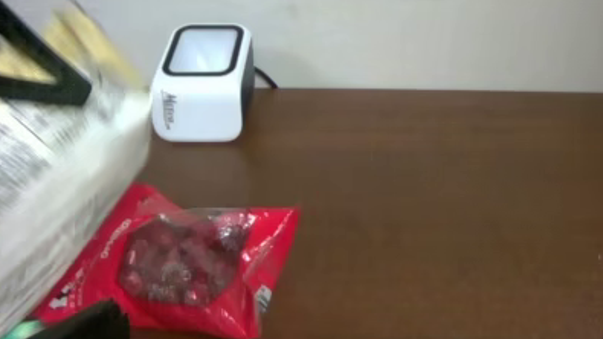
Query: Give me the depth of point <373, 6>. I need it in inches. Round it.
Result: 22 in
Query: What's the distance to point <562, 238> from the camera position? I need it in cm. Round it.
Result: 36 cm
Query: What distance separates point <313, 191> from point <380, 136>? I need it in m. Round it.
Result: 0.12 m
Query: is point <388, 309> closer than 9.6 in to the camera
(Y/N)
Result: N
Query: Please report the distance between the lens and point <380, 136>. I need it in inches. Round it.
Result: 20 in
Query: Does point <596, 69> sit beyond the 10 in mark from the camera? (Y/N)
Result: Y
